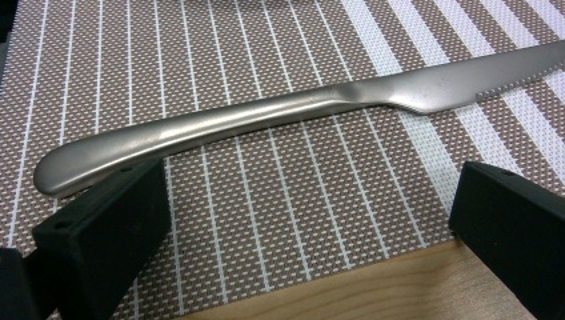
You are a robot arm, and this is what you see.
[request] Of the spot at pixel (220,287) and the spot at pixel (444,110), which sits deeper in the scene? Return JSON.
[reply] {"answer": "spot at pixel (444,110)"}
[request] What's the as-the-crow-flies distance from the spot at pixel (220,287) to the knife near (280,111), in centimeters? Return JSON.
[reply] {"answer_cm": 6.3}
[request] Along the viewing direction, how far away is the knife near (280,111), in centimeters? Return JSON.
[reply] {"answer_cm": 10.8}
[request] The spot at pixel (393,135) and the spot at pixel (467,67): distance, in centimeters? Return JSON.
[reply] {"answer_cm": 4.6}
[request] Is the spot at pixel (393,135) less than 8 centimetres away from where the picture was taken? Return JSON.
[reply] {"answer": false}
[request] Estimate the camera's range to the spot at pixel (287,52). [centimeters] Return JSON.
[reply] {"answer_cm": 12.7}
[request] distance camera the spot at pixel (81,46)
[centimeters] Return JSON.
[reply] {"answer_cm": 12.8}
